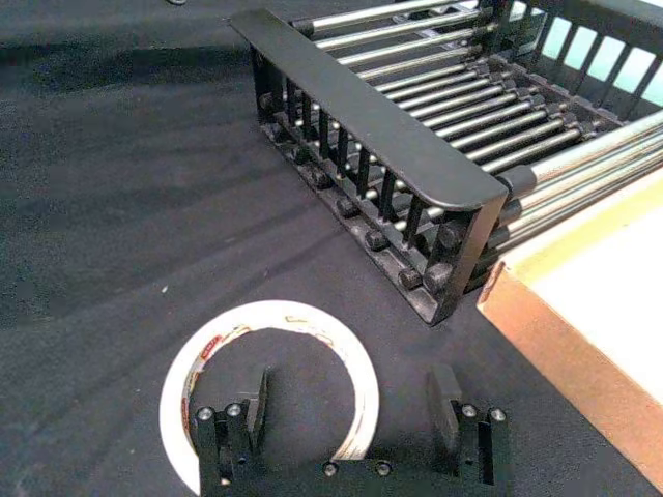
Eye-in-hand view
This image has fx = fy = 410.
Along the camera's viewing axis, the point at [481, 363] is 20 cm out.
As far as I can tell, the point at [641, 124] is 20 cm from the camera.
The point at [398, 355] sits 20 cm from the camera.
The point at [89, 416] appears at a camera distance of 18 cm.
The depth of the point at [168, 315] is 21 cm.
The distance separating the point at [106, 371] and the point at [89, 416] is roughly 2 cm.
The point at [15, 340] lies at a distance from the point at [398, 355] of about 19 cm.
